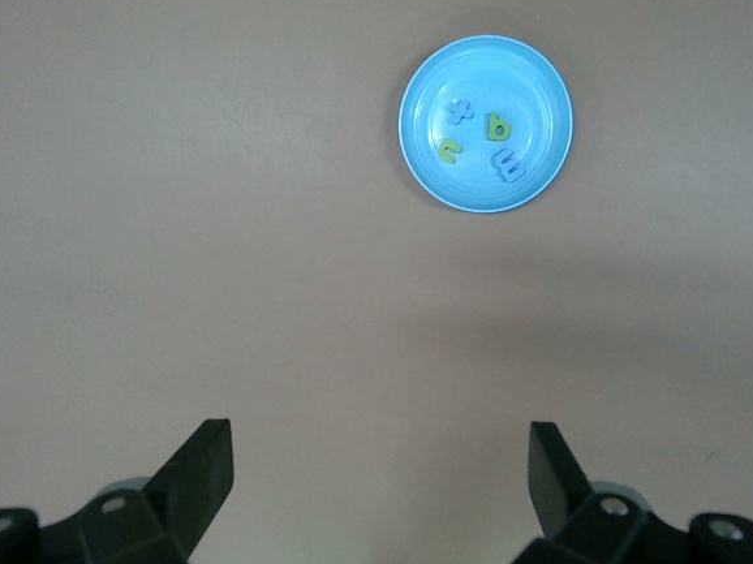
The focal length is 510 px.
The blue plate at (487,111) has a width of 20 centimetres.
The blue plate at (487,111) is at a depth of 59 centimetres.
